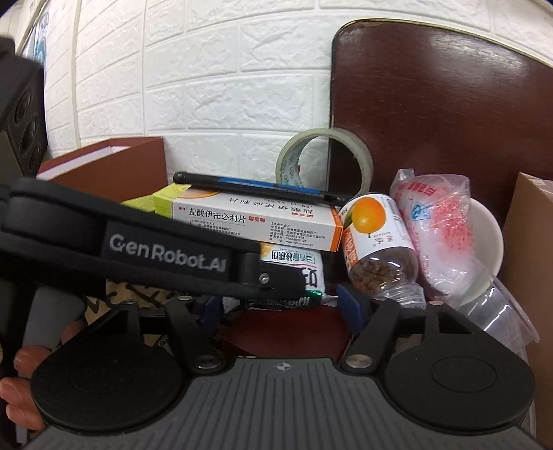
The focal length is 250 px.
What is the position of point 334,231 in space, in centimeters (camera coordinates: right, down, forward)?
(3.3, 0.5, 16.5)

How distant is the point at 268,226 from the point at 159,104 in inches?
13.00

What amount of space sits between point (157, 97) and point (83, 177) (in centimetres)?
18.1

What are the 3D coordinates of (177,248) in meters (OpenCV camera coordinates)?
(-0.028, 0.007, 0.065)

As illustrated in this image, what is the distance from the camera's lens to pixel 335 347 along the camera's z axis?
0.441ft

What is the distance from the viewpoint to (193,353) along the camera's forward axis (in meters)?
0.060

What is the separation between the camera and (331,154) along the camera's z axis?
27.0cm

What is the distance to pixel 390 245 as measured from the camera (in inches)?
5.75

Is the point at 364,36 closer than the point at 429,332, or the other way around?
the point at 429,332

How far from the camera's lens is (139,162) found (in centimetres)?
34.0

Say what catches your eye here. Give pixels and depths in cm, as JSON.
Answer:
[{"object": "orange-labelled plastic bottle", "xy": [377, 242], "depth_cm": 15.0}, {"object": "dark red box", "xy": [283, 329], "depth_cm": 14.7}]

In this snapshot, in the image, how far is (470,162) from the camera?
0.660ft

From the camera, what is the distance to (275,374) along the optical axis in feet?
0.180

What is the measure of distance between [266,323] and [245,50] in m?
0.299

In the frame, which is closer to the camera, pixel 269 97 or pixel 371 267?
pixel 371 267

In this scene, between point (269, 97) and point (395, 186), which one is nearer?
point (395, 186)

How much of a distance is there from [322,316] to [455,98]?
22.7 centimetres

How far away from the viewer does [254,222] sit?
166 millimetres
